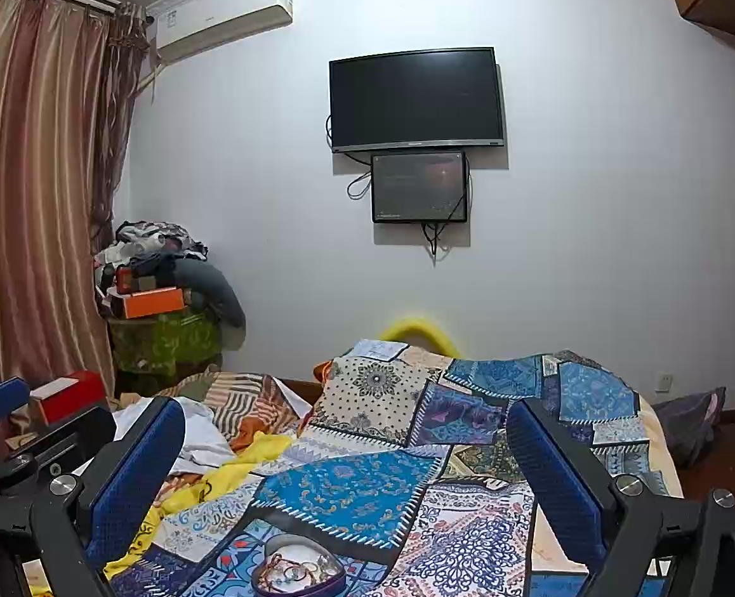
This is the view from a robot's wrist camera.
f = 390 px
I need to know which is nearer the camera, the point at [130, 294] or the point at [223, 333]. The point at [130, 294]
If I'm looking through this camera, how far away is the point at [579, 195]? 4.7 feet
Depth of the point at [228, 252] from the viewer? 6.3 feet
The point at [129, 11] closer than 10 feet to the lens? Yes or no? Yes
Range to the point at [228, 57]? 5.6 feet
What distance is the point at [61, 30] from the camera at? 4.1 feet
